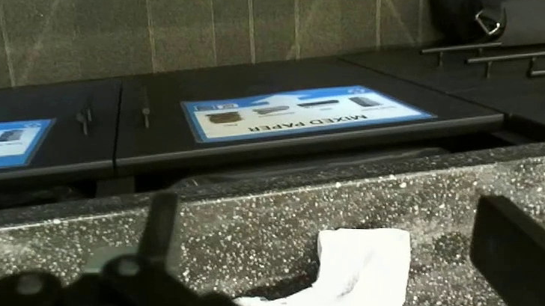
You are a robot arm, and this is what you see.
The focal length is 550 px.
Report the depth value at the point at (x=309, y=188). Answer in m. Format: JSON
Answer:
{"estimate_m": 0.437}
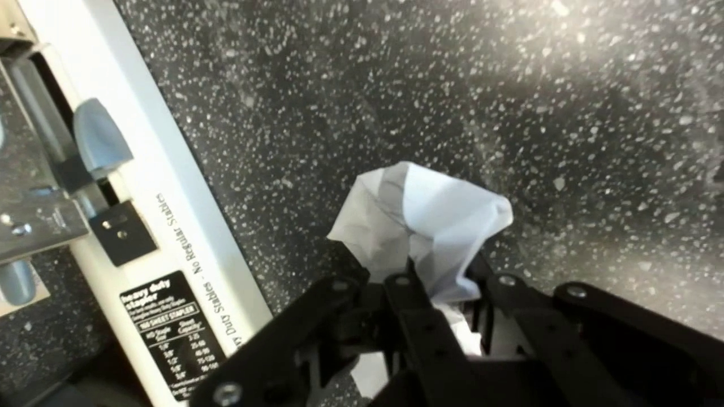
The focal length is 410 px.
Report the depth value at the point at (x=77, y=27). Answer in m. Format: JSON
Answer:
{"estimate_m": 0.178}
